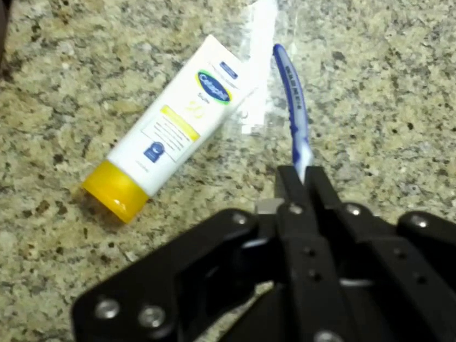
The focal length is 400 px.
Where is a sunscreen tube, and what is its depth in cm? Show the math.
Pixel: (209, 87)
Opposite edges: (107, 207), (235, 56)
Apparent size = √((235 - 107)² + (207 - 56)²) = 198 px
Actual size ≈ 16.0 cm
Depth = focal length × actual size / apparent size = 400 × 16.0 / 198 = 32.3 cm
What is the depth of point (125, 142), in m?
0.294
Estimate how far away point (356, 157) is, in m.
0.363
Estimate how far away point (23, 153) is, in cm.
30.1
